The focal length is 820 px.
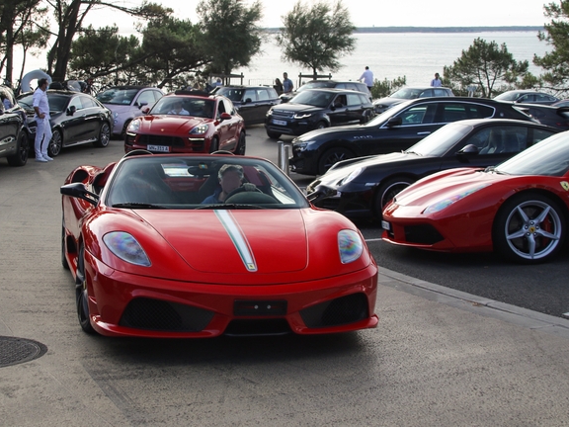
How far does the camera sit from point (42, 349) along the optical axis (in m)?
5.21

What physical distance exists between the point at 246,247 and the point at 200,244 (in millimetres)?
300

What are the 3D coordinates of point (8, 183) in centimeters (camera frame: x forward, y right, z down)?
(1497, -507, -55)

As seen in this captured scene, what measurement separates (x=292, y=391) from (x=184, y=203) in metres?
2.23

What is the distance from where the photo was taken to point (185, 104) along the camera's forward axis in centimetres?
1866

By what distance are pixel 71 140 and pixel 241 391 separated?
55.5ft

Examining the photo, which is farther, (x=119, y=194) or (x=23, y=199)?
(x=23, y=199)

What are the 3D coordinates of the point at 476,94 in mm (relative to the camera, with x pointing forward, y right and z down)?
(49008, 11502, -7127)

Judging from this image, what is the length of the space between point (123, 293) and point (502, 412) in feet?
7.47

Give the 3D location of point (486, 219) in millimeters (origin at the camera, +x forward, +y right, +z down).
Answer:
(8247, 2035, 65)

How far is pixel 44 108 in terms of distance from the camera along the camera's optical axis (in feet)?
60.7

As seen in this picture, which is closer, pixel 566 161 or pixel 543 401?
pixel 543 401

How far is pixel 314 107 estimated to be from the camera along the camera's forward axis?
2438 centimetres

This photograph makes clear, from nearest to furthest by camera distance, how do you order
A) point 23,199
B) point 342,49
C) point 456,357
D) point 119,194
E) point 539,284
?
1. point 456,357
2. point 119,194
3. point 539,284
4. point 23,199
5. point 342,49

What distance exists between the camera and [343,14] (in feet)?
173

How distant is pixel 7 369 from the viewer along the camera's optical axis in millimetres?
4783

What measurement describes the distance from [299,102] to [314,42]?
27.8 meters

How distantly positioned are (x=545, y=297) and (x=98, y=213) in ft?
12.5

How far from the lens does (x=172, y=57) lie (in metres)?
47.0

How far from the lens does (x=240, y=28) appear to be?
156 ft

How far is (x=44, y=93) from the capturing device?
1848 cm

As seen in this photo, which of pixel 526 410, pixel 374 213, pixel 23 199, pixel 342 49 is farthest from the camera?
pixel 342 49

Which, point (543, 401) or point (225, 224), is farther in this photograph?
point (225, 224)
